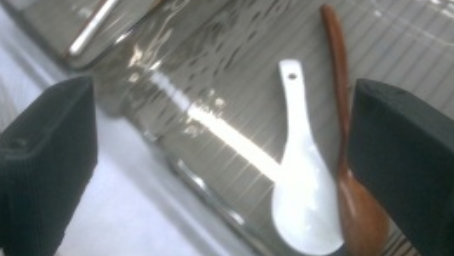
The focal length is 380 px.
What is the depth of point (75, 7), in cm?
33.7
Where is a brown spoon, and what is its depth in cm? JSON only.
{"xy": [362, 216], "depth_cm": 20.7}
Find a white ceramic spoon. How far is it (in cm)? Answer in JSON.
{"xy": [303, 194], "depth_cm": 22.4}
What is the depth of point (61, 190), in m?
0.07
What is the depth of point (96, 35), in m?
0.32
